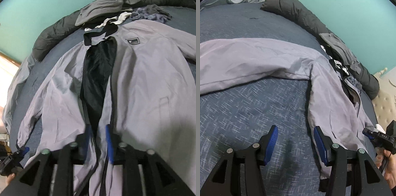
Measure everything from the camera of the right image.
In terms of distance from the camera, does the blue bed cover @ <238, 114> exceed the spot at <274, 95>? no
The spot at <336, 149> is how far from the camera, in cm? about 6.7cm
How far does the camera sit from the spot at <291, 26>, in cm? about 53.8cm
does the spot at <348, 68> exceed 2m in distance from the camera no
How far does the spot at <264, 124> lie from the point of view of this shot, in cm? about 15.3cm
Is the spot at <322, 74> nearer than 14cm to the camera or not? no
